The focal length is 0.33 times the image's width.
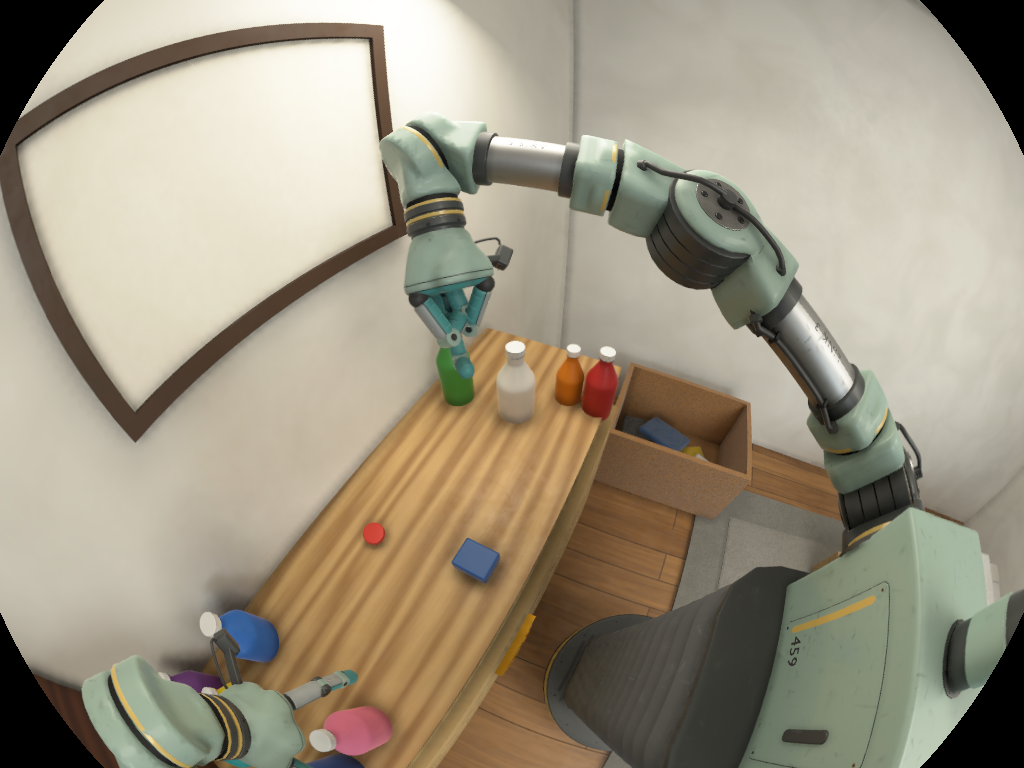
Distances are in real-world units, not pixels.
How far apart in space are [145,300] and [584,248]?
5.481 feet

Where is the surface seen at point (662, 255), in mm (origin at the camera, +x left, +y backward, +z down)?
(-135, -268, -115)

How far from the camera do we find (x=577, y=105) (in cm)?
109.7

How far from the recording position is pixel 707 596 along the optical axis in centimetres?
36.5

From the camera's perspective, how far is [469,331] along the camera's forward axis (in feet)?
1.11

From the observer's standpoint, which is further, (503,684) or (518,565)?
(503,684)

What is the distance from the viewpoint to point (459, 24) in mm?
449

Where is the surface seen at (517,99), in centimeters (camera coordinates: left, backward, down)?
(-1.7, -76.9, -86.1)

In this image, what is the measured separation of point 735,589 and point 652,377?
149.2 cm

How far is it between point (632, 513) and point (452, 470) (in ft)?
3.86

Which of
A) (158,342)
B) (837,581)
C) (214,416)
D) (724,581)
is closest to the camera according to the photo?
(837,581)

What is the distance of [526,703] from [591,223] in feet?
6.99

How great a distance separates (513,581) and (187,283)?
0.70 meters

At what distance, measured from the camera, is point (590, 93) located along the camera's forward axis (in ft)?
3.39

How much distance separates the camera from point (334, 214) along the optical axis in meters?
0.46

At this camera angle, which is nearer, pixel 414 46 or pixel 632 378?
pixel 414 46

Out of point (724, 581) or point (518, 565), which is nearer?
point (518, 565)

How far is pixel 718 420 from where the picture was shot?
1.61 m

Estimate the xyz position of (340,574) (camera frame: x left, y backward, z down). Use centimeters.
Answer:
(34.1, -53.8, 37.9)

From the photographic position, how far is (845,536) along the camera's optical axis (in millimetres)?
208

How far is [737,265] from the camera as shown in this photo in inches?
9.00

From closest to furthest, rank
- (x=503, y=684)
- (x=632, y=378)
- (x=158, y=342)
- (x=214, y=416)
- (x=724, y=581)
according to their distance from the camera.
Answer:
(x=158, y=342), (x=214, y=416), (x=503, y=684), (x=724, y=581), (x=632, y=378)

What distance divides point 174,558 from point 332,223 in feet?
2.07
